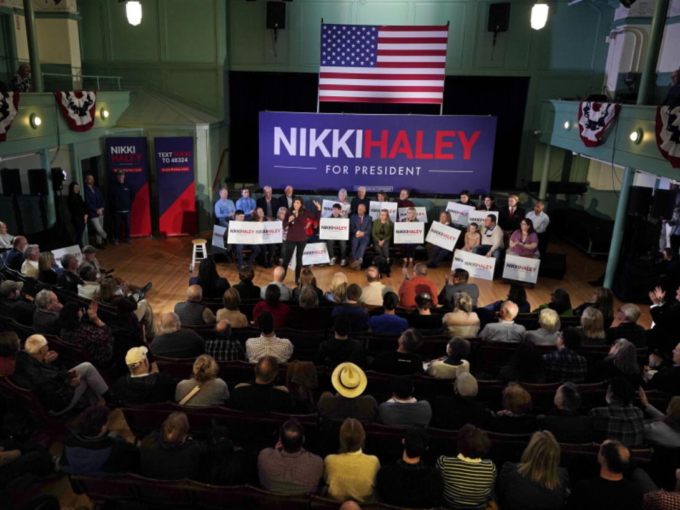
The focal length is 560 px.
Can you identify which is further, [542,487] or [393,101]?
[393,101]

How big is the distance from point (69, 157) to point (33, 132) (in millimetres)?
1606

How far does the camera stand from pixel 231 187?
1373cm

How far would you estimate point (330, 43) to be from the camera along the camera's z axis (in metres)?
11.1

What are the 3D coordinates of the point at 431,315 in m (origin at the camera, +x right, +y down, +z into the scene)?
(0.98, 0.65, 6.07)

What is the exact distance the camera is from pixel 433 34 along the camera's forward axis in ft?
35.6

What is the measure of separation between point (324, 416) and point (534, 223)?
286 inches

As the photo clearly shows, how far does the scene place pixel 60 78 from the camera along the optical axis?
41.0 ft

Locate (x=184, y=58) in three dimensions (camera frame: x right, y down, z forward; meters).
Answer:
(-3.68, -4.65, 13.19)

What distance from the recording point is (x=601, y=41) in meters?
13.1

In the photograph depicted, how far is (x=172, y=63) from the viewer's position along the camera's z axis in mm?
13215

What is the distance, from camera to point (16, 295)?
602cm

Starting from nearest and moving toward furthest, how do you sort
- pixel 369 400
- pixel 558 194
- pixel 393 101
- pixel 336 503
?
pixel 336 503 < pixel 369 400 < pixel 393 101 < pixel 558 194

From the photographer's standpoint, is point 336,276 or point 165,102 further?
point 165,102

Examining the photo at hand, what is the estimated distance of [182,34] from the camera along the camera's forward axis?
42.8 feet

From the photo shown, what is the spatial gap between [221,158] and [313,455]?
1078cm

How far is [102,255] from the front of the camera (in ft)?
35.9

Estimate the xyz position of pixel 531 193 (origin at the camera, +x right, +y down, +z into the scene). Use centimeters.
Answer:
(447, -145, 1317)

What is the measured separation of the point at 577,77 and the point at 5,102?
471 inches

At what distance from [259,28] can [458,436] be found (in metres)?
12.2

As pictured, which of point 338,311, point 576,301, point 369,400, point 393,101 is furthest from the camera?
point 393,101

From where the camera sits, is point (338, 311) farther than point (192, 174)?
No

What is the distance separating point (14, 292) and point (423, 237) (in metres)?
6.75
